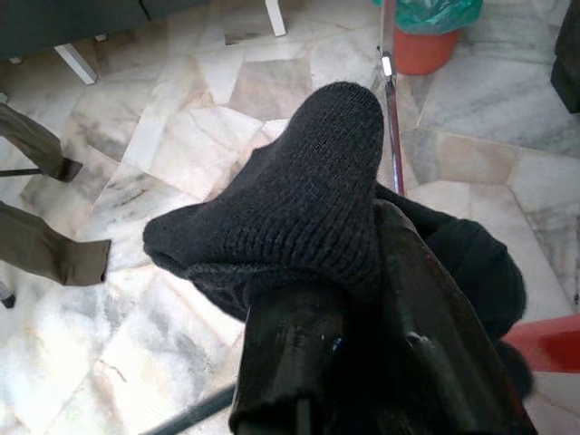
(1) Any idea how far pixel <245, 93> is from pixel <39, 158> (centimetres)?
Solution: Close to 64.0 centimetres.
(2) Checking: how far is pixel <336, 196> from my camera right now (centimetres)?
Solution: Estimated at 6.2 centimetres.
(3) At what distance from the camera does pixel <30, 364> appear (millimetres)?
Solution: Roughly 931 millimetres from the viewpoint.
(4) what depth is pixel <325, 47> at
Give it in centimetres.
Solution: Estimated at 121.3 centimetres.
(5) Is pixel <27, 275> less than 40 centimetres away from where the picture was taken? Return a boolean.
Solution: False
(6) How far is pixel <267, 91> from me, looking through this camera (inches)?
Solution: Roughly 46.5 inches.
